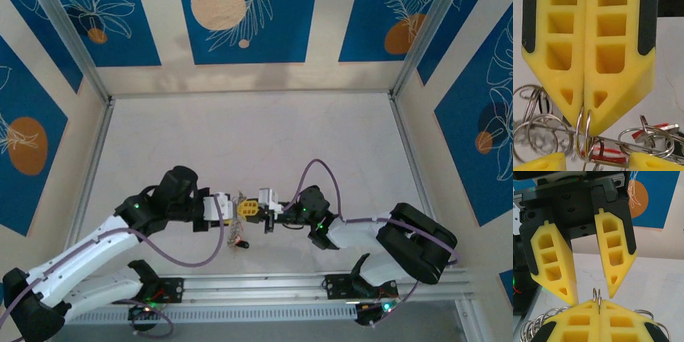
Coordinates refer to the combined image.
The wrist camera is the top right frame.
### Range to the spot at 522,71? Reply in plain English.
Along the camera's viewing axis, the spot at 522,71 is 0.353 m out.

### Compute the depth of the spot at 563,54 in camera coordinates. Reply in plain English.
The spot at 563,54 lies at roughly 0.094 m from the camera.

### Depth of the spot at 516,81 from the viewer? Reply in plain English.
From the lens, the spot at 516,81 is about 0.351 m away.

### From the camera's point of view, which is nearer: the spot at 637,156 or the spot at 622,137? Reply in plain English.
For the spot at 637,156 versus the spot at 622,137, closer to the camera is the spot at 637,156.

